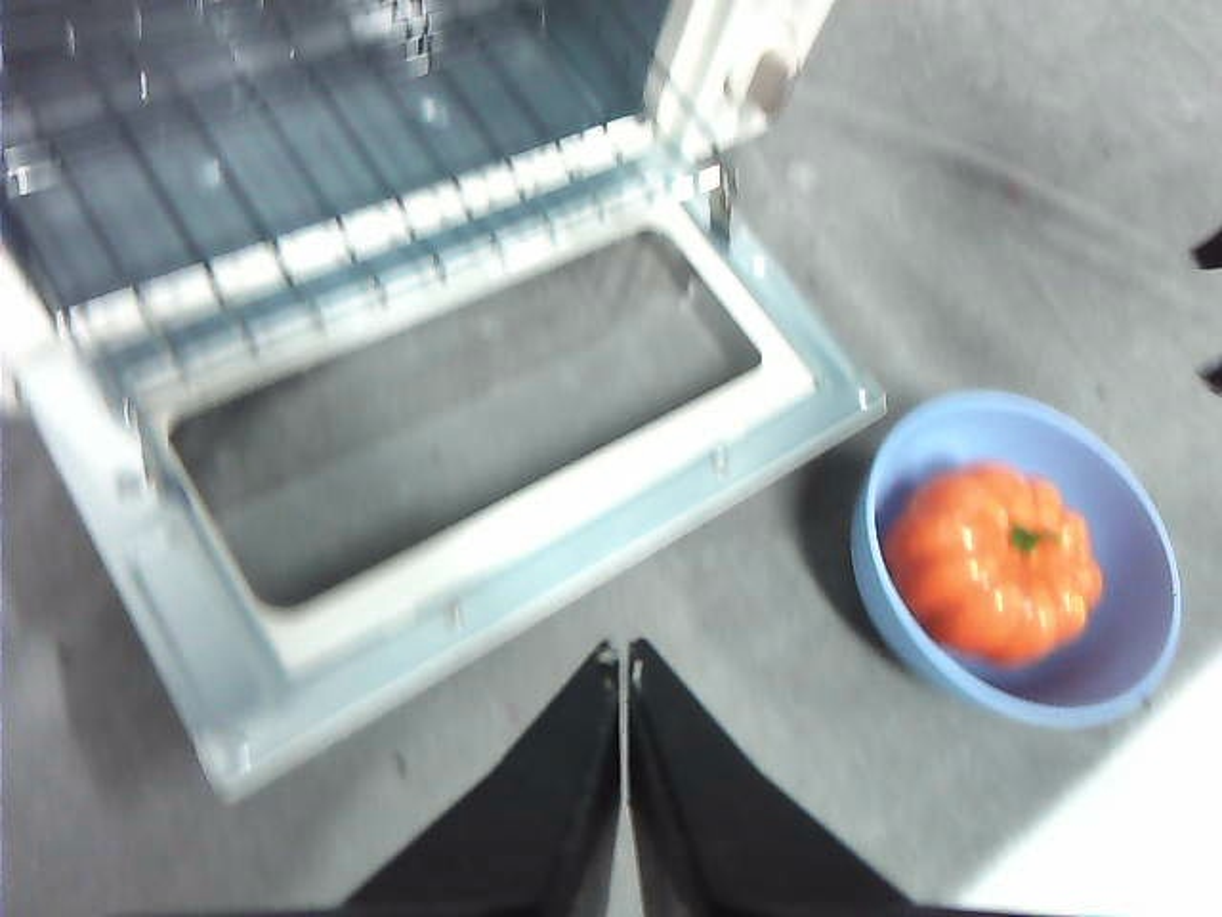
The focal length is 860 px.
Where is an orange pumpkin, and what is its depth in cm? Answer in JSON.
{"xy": [990, 562], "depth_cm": 33.6}
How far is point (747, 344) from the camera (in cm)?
43.0
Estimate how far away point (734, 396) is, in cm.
36.5
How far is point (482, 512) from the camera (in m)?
0.36
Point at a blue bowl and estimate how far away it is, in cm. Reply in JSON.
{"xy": [1114, 667], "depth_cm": 34.5}
